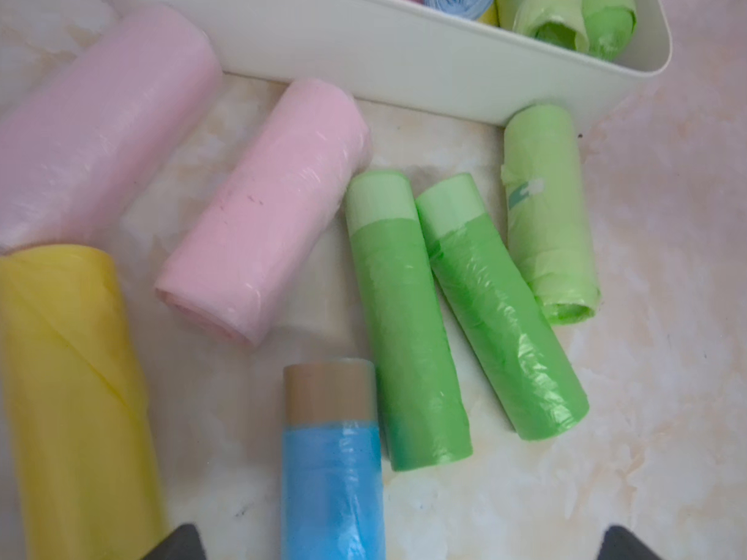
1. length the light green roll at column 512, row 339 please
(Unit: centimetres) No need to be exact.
Approx. 14 centimetres.
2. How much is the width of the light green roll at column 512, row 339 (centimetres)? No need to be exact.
Approx. 4 centimetres.
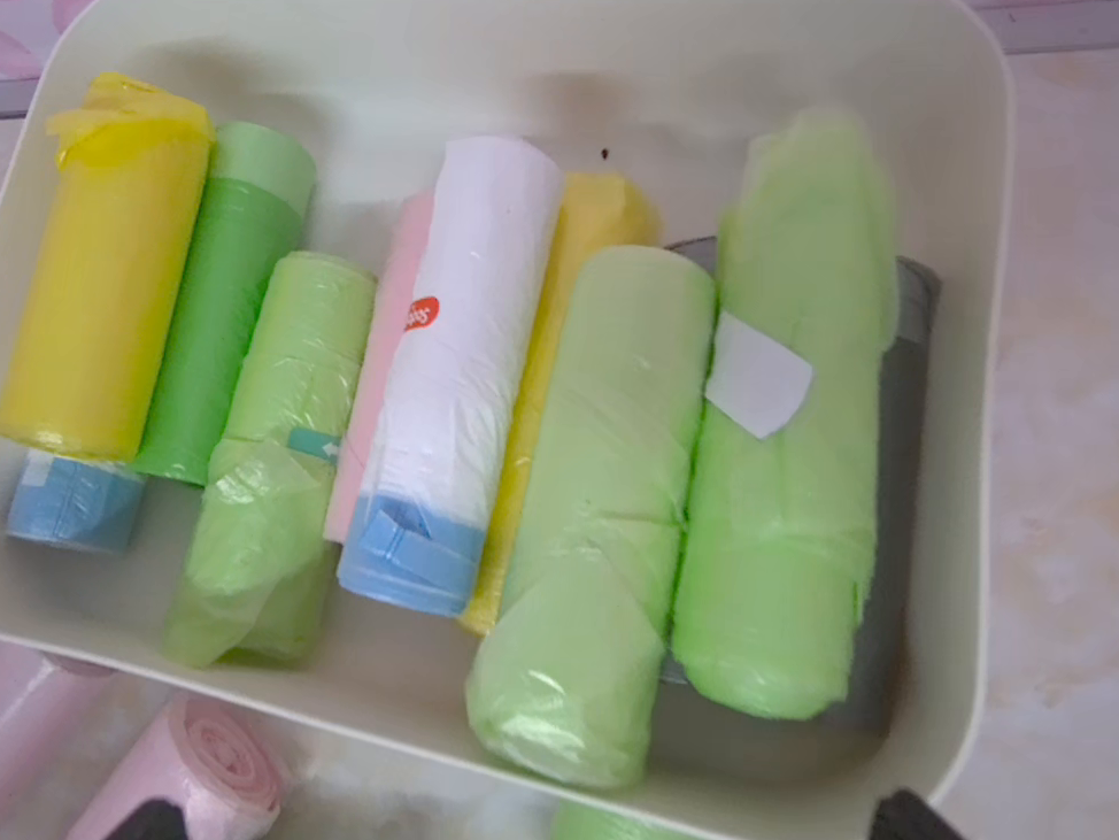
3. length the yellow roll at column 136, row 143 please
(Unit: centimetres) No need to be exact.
Approx. 13 centimetres.
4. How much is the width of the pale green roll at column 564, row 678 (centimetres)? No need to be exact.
Approx. 5 centimetres.
